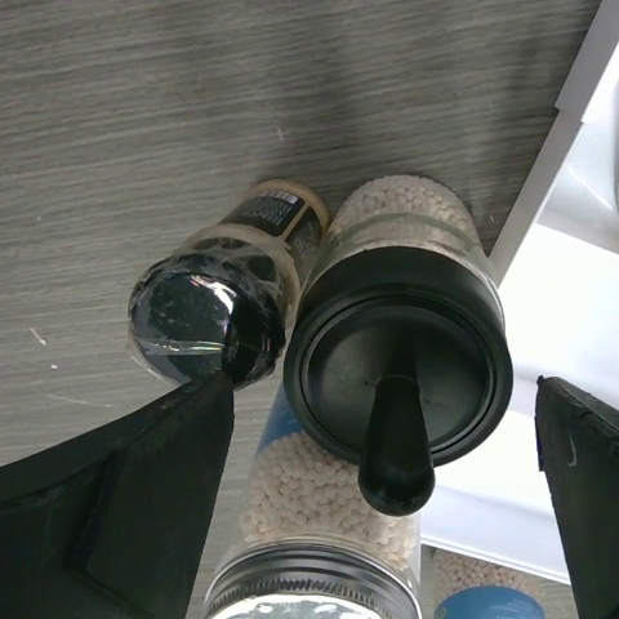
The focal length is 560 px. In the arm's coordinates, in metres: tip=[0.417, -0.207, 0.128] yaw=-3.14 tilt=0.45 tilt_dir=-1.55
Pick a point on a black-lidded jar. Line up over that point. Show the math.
Black-lidded jar: pixel (216, 295)
Going straight down, the gripper lands at: (382, 379)
Offset right in the image ≈ -0.042 m
Offset up in the image ≈ 0.023 m
Image right, in the arm's axes = (cos(yaw), sin(yaw)) = (cos(-3.14), sin(-3.14)) = (-1.000, -0.002)
Image up, in the arm's axes = (-sin(yaw), cos(yaw)) = (0.002, -1.000)
Move = offset right × image right + offset up × image up = -0.042 × (-1.000, -0.002) + 0.023 × (0.002, -1.000) = (0.042, -0.023) m
Goal = tip + move = (0.417, -0.207) + (0.042, -0.023) = (0.459, -0.230) m
Distance to move = √(0.042² + (-0.023)²) = 0.048 m
Lined up before moving (within 0.02 m)? 0.048 ≥ 0.02, so no
